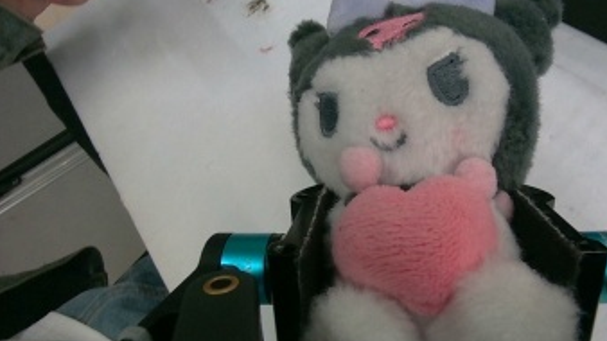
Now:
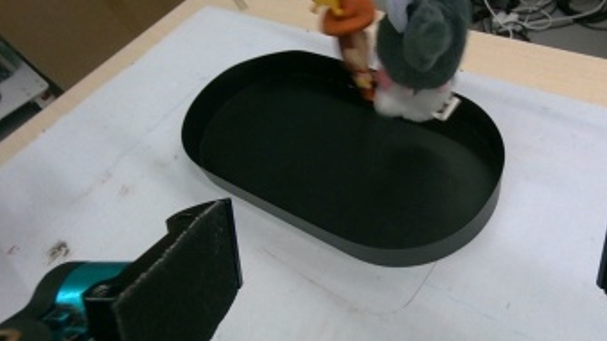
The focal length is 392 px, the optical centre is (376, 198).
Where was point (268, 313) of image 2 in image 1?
hidden
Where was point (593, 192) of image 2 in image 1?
out of view
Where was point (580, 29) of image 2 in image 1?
out of view
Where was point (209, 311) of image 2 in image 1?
on the gripper
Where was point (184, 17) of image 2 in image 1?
out of view
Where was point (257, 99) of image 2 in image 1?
out of view
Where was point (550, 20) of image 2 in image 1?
out of view
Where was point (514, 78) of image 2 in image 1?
out of view
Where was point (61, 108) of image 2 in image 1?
out of view
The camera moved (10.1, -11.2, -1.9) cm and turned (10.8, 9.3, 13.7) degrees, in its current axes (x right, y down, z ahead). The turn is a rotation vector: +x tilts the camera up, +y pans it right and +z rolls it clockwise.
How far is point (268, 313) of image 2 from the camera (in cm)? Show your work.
Same point in image 1: hidden, so can't triangulate
Estimated depth ≈ 27.4 cm
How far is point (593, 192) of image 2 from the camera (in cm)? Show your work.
Same point in image 1: out of view, so can't triangulate
Estimated depth ≈ 27.9 cm
